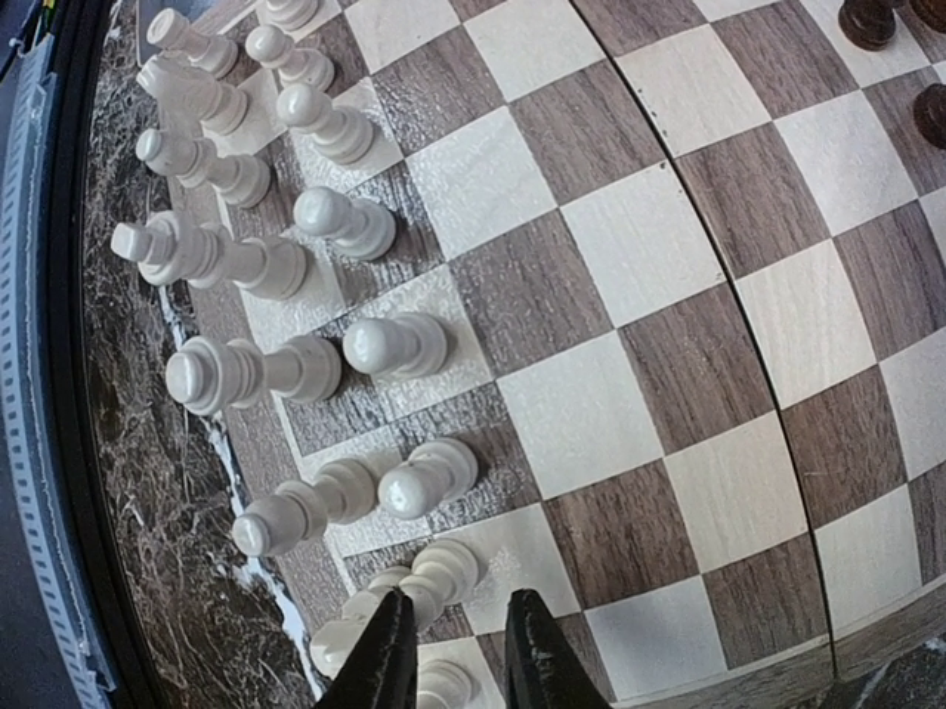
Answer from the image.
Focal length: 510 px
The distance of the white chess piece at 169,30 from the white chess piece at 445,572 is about 17.4 cm.
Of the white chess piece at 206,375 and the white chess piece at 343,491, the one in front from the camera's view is the white chess piece at 206,375.
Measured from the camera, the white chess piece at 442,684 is 11.5 cm away.
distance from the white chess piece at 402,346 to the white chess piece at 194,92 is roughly 10.2 cm
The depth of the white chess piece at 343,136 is 11.9 cm.
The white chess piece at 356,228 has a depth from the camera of 11.4 cm.
